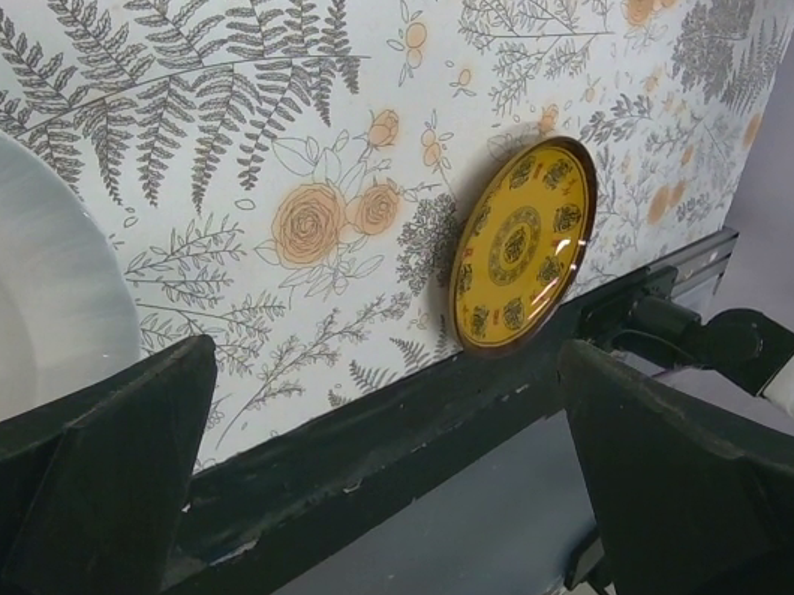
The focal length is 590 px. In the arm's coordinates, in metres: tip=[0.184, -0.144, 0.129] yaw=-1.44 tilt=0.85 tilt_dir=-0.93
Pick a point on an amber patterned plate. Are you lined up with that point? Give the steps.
Amber patterned plate: at (523, 245)
Where the gripper would land if lowered vertically: (175, 222)
Gap right in the picture: about 0.229 m
Gap up in the picture: about -0.083 m
Picture right, in the arm's axes = (cos(yaw), sin(yaw)) = (cos(-1.44), sin(-1.44)) = (0.130, -0.991)
Picture up, in the arm's axes = (-sin(yaw), cos(yaw)) = (0.991, 0.130)
Move = gap right * picture right + gap up * picture up = 0.229 * (0.130, -0.991) + (-0.083) * (0.991, 0.130) = (-0.052, -0.238) m
Target = tip + move = (0.184, -0.144) + (-0.052, -0.238) = (0.132, -0.382) m
Distance to move = sqrt((-0.052)^2 + (-0.238)^2) = 0.244 m
Lined up (within 0.02 m)? 0.244 >= 0.02, so no
